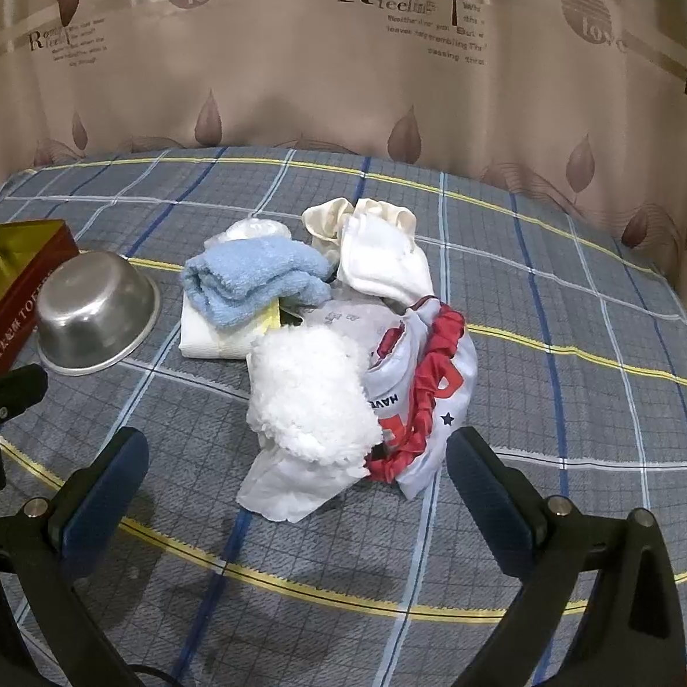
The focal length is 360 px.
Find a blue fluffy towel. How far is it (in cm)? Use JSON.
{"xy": [230, 282], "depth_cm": 21.4}
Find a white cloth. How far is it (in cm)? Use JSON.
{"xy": [314, 423], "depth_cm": 14.8}
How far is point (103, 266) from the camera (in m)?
0.26
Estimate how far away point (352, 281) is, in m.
0.24
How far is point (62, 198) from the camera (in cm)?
42.9
